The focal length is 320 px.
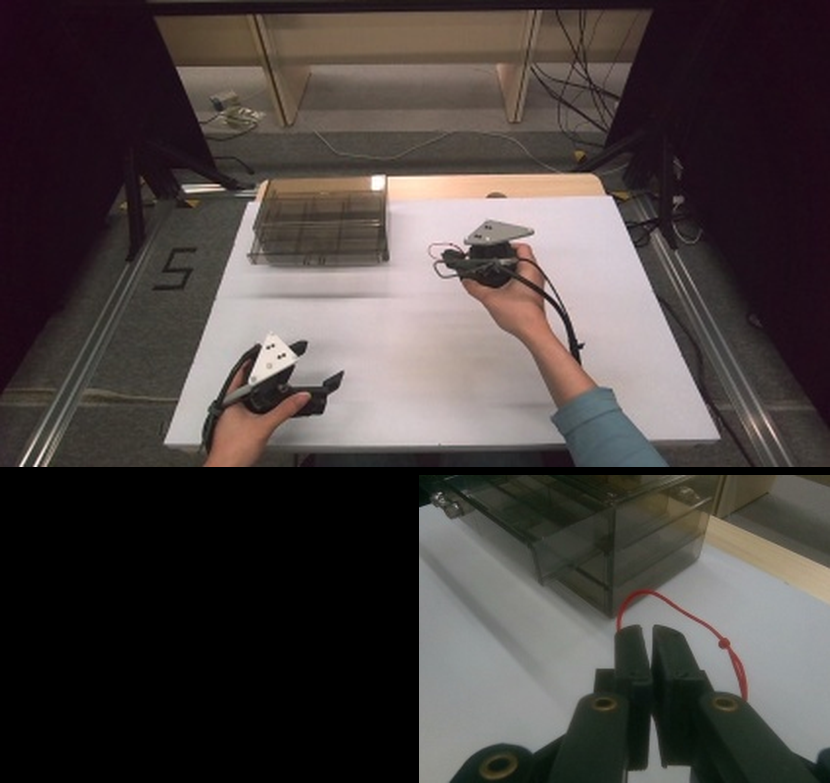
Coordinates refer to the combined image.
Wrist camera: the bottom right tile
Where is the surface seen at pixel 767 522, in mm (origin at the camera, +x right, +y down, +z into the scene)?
(775, -577, 1740)

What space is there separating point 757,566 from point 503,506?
0.288 m

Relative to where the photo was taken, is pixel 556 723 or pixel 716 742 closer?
pixel 716 742

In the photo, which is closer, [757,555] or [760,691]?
[760,691]

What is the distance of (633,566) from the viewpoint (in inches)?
10.31

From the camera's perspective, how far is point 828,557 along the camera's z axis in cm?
154.2

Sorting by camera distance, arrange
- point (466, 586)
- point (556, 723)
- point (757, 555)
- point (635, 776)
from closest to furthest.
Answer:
point (635, 776) < point (556, 723) < point (466, 586) < point (757, 555)

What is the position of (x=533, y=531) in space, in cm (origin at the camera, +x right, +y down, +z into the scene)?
(-8.1, -8.8, 28.5)

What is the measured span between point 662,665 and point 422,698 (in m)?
0.216

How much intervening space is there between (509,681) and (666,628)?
175 mm

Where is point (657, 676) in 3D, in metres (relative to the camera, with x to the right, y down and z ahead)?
(0.009, 0.013, 0.086)

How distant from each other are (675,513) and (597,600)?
0.097 metres

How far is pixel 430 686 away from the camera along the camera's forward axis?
0.232 meters

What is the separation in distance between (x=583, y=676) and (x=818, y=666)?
0.189 meters

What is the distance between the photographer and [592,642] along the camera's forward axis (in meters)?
0.267

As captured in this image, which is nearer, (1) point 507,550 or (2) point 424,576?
(1) point 507,550

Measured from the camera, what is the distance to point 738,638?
27.6 cm

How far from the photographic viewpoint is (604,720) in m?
0.065

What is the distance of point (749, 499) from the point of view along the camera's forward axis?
1.864 meters

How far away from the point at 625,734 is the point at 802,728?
0.209 m

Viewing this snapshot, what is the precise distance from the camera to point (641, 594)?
0.299 metres

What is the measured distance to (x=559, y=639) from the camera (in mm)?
268

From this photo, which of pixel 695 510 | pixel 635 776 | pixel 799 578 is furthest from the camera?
pixel 799 578
